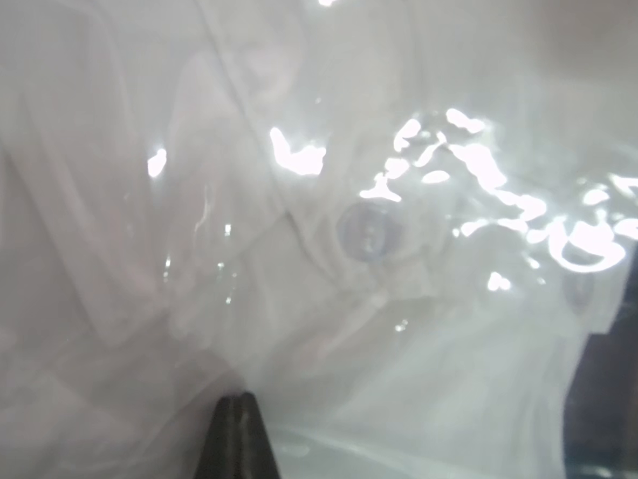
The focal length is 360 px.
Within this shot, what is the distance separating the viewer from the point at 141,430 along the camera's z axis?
87 millimetres

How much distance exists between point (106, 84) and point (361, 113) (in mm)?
54

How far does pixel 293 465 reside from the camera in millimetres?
103

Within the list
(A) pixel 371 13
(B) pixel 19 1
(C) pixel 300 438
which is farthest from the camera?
(C) pixel 300 438

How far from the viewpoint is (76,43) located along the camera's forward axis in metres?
0.06

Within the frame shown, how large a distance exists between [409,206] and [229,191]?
43 mm

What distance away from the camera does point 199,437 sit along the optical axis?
0.306 feet

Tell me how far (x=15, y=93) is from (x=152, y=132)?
2.7cm

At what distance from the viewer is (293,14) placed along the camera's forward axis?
0.07 metres

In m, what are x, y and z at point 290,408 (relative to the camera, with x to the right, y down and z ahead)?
(-0.009, 0.042, 0.101)

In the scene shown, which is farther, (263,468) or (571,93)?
(571,93)

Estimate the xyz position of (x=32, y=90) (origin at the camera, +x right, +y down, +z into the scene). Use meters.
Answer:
(-0.055, -0.027, 0.058)

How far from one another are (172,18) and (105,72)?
17 mm

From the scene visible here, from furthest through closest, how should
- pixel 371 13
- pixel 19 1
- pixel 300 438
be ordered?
pixel 300 438 > pixel 371 13 > pixel 19 1

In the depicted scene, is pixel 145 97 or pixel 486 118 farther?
pixel 486 118

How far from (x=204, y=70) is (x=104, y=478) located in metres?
0.09

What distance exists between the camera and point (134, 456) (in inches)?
3.44

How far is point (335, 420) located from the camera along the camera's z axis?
0.11 metres

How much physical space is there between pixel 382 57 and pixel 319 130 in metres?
0.02

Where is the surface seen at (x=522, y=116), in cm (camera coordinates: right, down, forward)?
(4.5, -2.7, 9.3)

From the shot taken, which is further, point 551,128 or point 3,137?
point 551,128

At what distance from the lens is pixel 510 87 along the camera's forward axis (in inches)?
3.56

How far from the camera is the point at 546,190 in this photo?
9.9 centimetres
